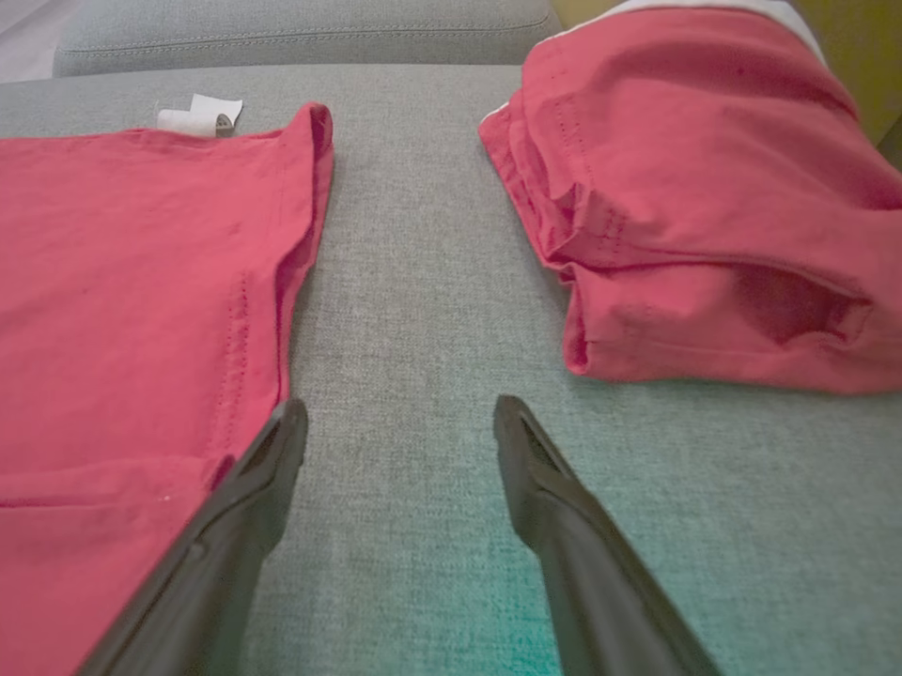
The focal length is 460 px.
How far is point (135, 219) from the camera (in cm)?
17.4
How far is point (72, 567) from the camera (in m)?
0.10
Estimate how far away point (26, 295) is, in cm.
14.9
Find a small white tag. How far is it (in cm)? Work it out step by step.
Position in the image: (199, 115)
Edges: (162, 109), (237, 120)
Size in the image = √((237 − 162)² + (120 − 109)²) = 76 px
Real size ≈ 3.3 cm
Distance = focal length × real size ÷ size in the image = 460 × 3.3 ÷ 76 = 20.0 cm
